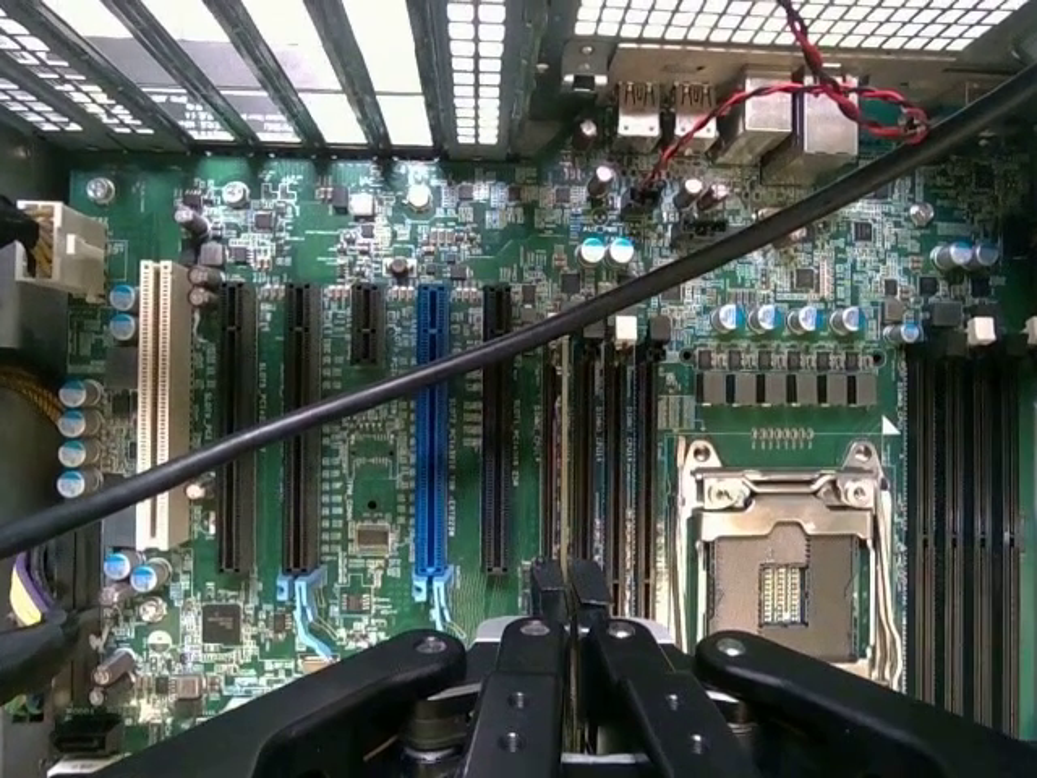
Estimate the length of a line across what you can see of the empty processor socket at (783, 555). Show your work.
Physical size ~ 6.0 cm
Endpoints: (698, 551), (872, 560)
Size in pixels = sqrt((872 - 698)**2 + (560 - 551)**2) = 174 px
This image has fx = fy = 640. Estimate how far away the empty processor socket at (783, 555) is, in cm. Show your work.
Depth = focal length * physical size / size in pixels = 640 * 6.0 / 174 = 22.1 cm
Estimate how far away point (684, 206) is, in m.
0.208
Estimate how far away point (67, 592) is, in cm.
18.4
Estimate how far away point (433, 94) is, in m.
0.164
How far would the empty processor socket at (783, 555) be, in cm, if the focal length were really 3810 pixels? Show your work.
Depth = focal length * physical size / size in pixels = 3810 * 6.0 / 174 = 131.4 cm
